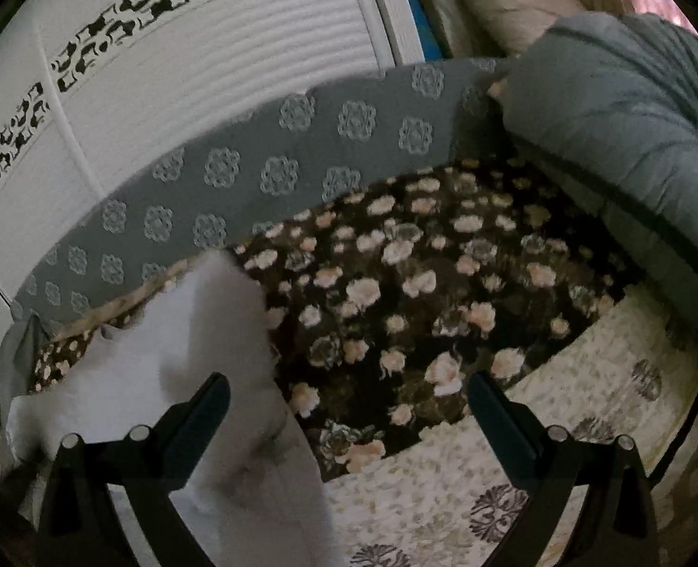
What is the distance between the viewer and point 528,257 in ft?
1.051

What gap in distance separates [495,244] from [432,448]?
0.273 meters

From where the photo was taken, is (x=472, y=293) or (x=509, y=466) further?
(x=472, y=293)

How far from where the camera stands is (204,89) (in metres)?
0.543

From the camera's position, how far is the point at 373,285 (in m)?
0.360

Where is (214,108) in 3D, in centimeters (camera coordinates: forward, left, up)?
(58.6, 34.5, 45.8)

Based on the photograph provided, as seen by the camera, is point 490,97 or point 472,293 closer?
point 472,293

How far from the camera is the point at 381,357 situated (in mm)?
287

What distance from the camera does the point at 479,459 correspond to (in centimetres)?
18.6

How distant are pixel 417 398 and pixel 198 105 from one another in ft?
2.611

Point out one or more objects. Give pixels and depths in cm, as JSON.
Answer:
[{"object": "floral bedspread", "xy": [392, 308], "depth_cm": 32.6}]

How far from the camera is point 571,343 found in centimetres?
22.3

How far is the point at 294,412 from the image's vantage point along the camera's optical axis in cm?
27.0

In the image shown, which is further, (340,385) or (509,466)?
(340,385)

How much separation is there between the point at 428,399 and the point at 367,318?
0.121 meters

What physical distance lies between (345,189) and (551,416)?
508 millimetres

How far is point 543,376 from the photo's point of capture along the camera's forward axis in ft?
0.701

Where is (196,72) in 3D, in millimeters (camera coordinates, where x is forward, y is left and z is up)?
(505, 382, 541)
